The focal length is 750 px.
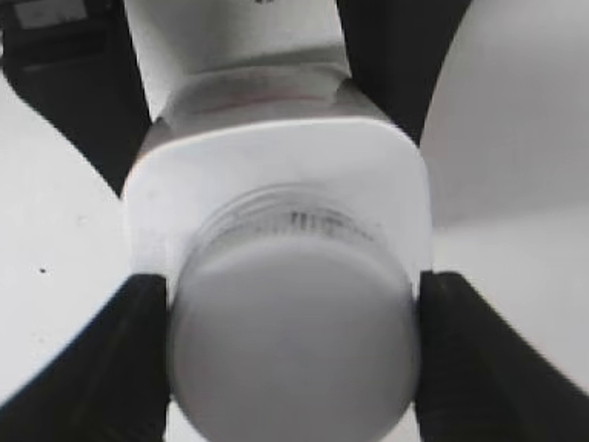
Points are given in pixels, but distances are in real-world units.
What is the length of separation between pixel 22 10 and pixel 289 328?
87 millimetres

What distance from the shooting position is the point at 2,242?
0.243 m

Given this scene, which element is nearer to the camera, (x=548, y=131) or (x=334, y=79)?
(x=334, y=79)

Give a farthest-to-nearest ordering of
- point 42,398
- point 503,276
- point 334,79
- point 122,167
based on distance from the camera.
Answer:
point 503,276, point 334,79, point 122,167, point 42,398

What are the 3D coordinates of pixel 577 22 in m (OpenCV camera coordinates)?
(0.084, -0.059, 0.220)

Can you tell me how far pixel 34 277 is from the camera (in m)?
0.246

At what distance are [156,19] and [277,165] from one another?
0.355ft

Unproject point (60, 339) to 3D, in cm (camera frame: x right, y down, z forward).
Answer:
(-7.7, 3.9, 25.3)

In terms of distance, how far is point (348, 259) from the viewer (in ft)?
0.362

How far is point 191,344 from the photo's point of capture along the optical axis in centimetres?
11.3

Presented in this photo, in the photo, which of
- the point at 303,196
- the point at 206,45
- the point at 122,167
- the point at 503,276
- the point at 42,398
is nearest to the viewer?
the point at 42,398

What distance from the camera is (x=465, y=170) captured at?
0.767ft

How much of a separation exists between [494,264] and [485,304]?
141 millimetres

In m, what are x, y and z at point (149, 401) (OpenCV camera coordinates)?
(-0.020, 0.025, 0.106)

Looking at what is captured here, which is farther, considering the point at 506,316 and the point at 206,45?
the point at 506,316

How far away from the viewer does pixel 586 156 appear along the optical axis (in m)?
0.232

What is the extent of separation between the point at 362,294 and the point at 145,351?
3.2cm

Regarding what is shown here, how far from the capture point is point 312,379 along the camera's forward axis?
0.115 meters

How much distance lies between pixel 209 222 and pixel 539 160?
5.39 inches

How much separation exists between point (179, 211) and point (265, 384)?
3.7cm

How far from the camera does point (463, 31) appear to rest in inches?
8.71

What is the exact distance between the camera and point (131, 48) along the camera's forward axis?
0.165 m
